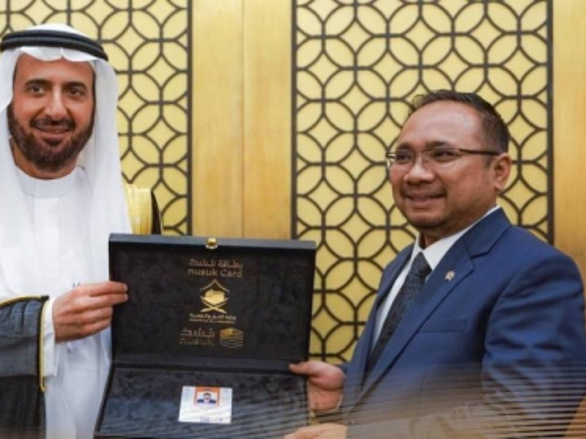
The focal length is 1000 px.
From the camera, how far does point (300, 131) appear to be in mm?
3146

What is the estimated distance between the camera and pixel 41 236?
102 inches

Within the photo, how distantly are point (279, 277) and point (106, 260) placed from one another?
504mm

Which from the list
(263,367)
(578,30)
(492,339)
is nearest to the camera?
(492,339)

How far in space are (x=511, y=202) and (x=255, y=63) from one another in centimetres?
90

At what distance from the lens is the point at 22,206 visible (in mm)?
2597

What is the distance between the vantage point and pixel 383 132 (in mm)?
3154

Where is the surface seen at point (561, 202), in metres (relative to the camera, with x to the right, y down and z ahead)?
(0.82, -0.05, 3.10)

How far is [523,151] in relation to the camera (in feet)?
10.2

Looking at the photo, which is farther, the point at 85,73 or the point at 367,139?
the point at 367,139

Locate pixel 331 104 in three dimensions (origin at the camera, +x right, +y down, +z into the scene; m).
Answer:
(0.12, -0.36, 3.15)

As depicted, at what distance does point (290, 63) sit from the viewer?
10.3 feet

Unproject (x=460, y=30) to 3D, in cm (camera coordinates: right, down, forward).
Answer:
(52, -59, 313)

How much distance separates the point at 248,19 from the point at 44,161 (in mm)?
881

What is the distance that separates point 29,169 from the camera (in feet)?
8.65

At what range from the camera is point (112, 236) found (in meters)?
2.26

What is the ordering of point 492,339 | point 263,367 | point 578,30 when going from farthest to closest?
point 578,30 > point 263,367 > point 492,339

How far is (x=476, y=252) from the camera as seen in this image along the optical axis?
6.93ft

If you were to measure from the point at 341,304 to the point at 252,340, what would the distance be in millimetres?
902

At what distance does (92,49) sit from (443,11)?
1.15m

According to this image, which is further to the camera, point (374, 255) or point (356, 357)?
point (374, 255)

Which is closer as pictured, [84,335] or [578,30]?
[84,335]

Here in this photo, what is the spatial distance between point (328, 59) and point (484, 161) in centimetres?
111
